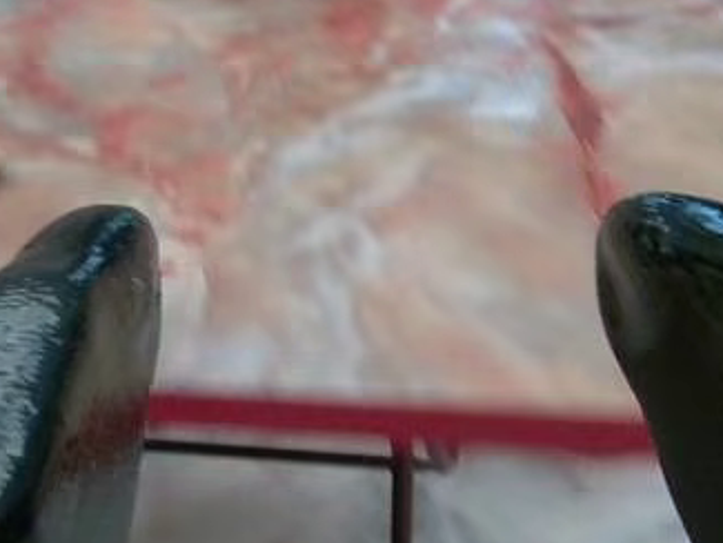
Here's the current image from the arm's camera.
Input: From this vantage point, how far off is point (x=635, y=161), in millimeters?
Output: It's roughly 360 mm from the lens.
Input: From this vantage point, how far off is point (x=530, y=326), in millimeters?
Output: It's roughly 270 mm from the lens.
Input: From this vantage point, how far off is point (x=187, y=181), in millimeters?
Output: It's roughly 368 mm from the lens.
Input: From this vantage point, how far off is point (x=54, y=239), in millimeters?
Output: It's roughly 82 mm from the lens.
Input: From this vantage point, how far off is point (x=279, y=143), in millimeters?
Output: It's roughly 395 mm from the lens.
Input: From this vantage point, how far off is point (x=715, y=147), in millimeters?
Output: It's roughly 367 mm from the lens.
